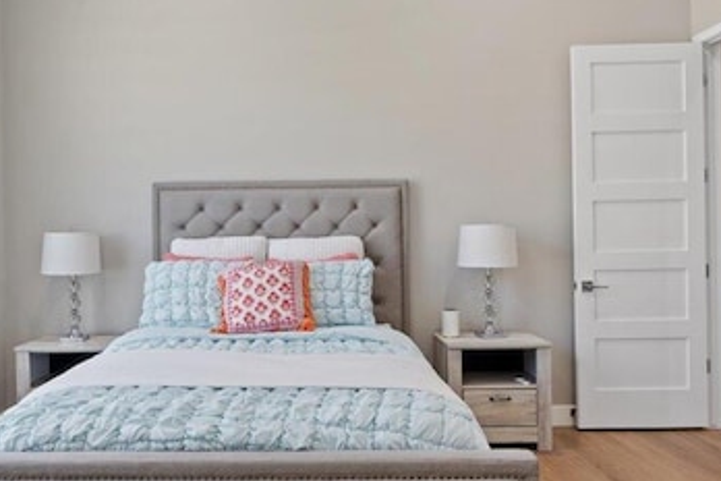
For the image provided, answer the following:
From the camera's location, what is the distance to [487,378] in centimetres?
385

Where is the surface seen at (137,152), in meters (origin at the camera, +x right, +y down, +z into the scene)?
(-1.34, -0.53, 3.95)

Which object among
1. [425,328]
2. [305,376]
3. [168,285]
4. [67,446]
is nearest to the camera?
[67,446]

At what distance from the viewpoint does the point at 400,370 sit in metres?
2.50

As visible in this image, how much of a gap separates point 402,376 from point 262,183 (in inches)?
74.3

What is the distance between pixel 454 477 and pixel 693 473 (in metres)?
2.11

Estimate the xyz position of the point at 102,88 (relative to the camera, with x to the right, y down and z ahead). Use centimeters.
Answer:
(-155, -91, 393)

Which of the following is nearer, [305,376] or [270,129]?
[305,376]

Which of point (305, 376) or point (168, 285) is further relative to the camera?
point (168, 285)

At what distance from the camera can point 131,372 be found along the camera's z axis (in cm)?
238

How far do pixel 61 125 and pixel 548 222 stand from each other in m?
2.96

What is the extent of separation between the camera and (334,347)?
2923 millimetres

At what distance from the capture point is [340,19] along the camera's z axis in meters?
3.99

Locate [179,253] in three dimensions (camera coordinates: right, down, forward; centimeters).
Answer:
(-101, 7, 370)

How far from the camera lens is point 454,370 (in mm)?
3680

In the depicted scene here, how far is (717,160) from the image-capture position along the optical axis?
407 cm

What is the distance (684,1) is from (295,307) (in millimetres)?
2928

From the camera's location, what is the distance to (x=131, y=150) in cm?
395

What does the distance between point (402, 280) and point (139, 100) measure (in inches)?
74.2

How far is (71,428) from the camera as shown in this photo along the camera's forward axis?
184 cm

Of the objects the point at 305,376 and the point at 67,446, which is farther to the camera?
the point at 305,376

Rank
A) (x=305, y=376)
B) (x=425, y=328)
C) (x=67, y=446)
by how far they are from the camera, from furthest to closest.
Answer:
(x=425, y=328)
(x=305, y=376)
(x=67, y=446)

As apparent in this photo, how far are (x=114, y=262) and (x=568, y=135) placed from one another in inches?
110
